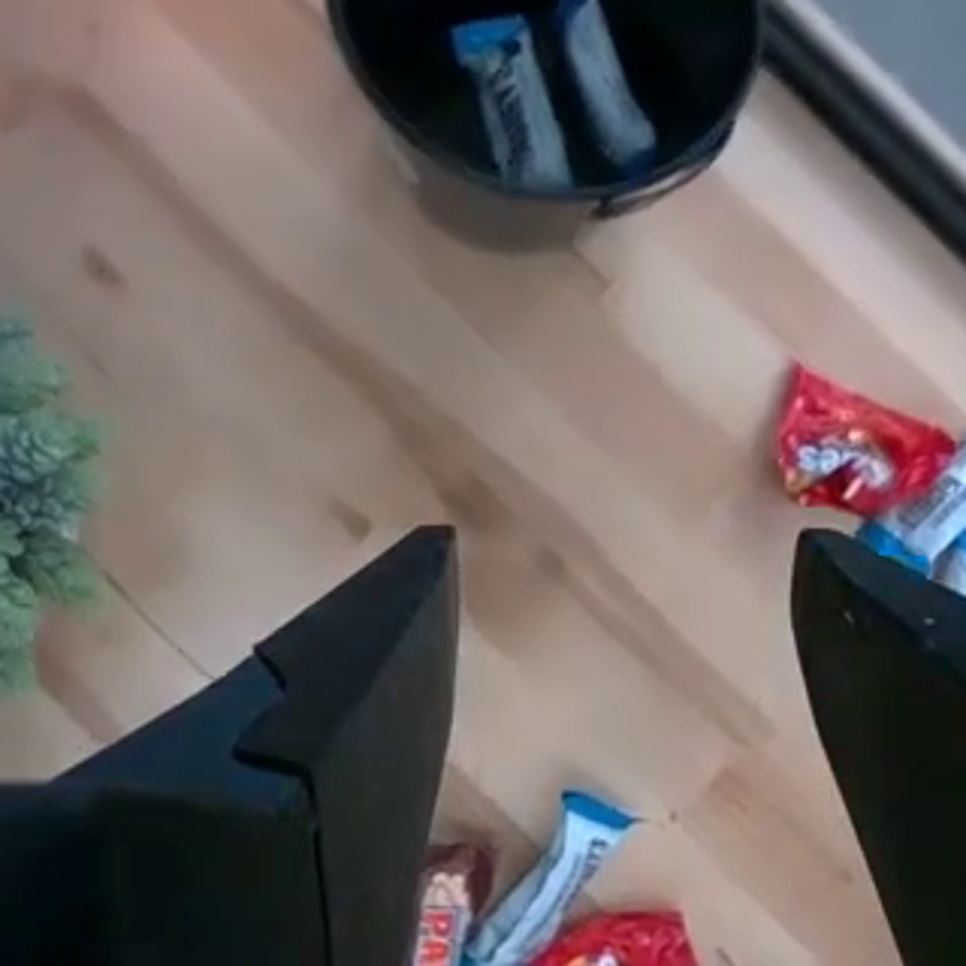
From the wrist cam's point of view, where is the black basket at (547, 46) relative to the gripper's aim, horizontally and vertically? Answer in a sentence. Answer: Shift it 1.6 cm left and 5.5 cm up.
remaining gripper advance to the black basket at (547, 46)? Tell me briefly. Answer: Around 35.8 cm forward.
